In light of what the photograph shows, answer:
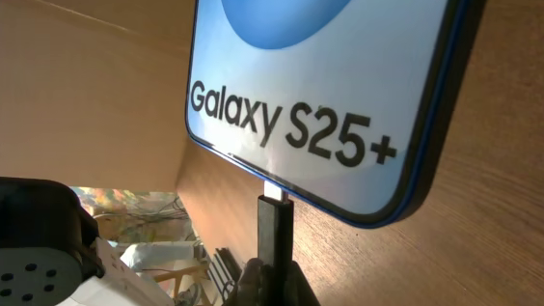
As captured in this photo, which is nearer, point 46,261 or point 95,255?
point 46,261

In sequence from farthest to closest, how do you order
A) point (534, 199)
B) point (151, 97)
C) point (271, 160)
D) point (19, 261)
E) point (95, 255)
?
point (151, 97) > point (95, 255) > point (534, 199) > point (19, 261) > point (271, 160)

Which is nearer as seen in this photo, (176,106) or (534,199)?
(534,199)

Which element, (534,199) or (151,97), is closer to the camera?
(534,199)

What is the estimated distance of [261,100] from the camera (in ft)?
0.229

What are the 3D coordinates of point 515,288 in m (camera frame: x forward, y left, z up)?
(0.237, -0.192, -0.106)

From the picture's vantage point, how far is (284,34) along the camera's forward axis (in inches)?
2.52

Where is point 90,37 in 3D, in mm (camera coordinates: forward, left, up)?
(682, 391, 249)

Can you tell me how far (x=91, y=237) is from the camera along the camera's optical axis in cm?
28.9

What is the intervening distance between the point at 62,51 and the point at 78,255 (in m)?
0.596

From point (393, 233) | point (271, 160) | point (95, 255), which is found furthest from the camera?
point (393, 233)

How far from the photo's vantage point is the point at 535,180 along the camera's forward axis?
0.236 meters

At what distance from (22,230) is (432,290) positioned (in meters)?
0.343

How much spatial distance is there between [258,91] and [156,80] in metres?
0.773

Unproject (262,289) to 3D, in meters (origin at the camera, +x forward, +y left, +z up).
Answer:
(0.074, 0.002, -0.032)

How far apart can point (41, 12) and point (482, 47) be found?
29.94 inches

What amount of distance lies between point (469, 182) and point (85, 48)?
755mm

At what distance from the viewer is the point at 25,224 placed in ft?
0.738

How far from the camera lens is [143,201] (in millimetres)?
2532

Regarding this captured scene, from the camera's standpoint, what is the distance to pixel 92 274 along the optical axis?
0.870 ft

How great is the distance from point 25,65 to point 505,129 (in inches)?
32.42

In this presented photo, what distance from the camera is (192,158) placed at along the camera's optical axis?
0.826 meters

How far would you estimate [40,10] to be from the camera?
0.631 m
